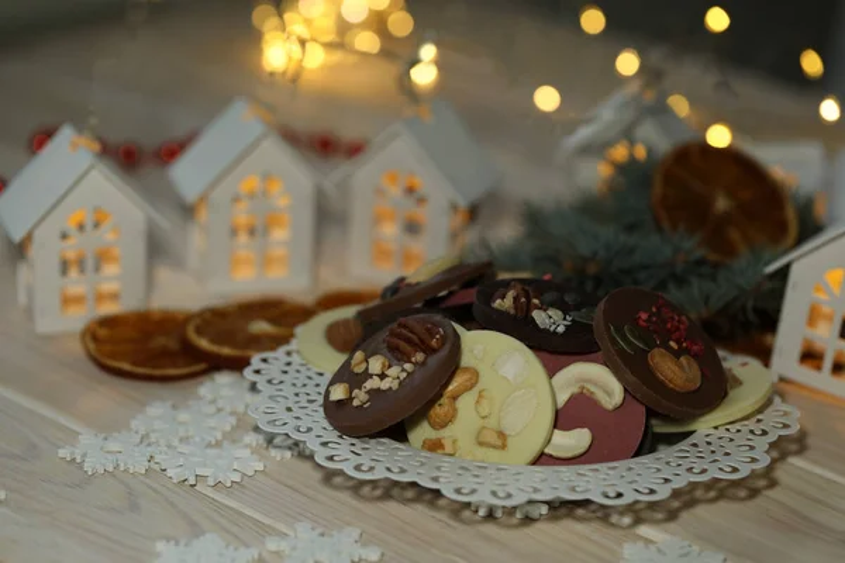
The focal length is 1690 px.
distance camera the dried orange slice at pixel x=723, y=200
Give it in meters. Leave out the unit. 0.88
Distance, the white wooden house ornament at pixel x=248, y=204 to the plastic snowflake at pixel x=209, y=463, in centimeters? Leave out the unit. 21
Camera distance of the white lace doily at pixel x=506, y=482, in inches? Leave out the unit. 25
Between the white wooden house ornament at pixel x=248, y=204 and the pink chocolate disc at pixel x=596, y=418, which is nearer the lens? pink chocolate disc
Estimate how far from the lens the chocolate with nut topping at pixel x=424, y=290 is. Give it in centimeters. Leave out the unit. 72
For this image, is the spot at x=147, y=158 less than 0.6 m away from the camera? No
